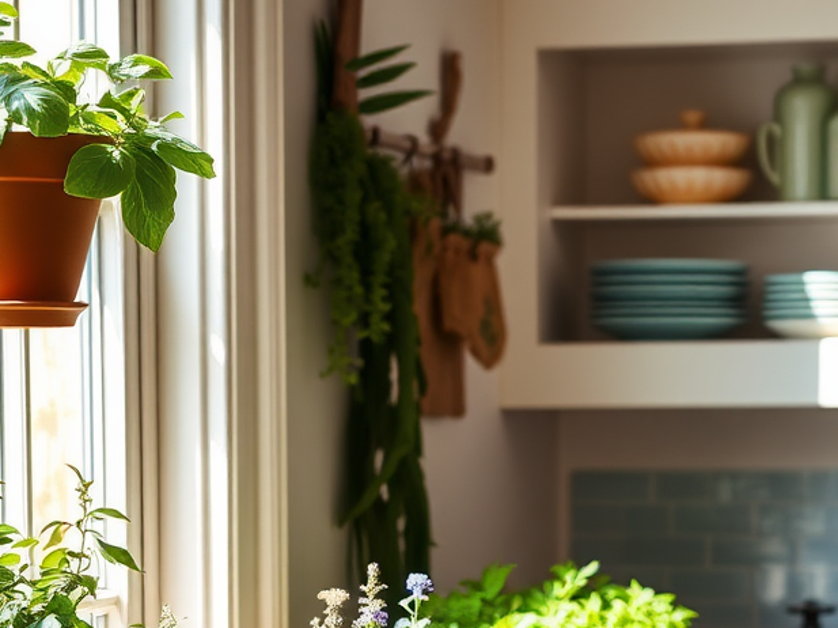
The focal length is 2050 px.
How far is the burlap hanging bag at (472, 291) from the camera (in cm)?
324.4
